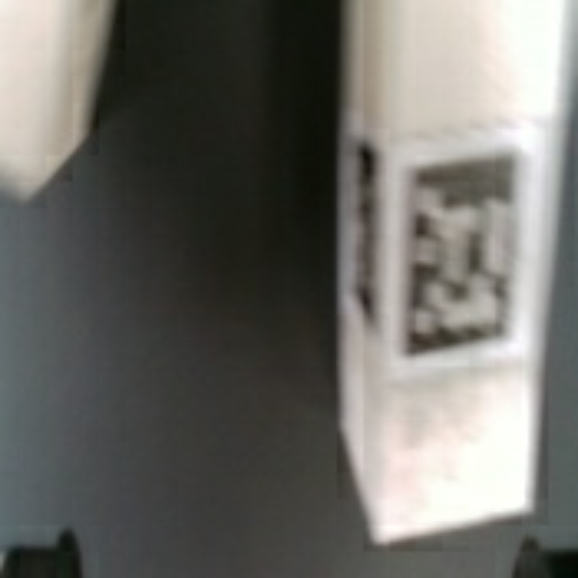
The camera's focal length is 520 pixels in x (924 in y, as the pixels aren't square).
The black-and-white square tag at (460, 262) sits 9.2 centimetres from the camera.
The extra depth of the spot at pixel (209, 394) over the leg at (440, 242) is 3.1 centimetres.
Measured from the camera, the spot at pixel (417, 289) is 9.2 centimetres away.
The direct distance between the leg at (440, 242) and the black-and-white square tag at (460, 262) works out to 0.4 centimetres.
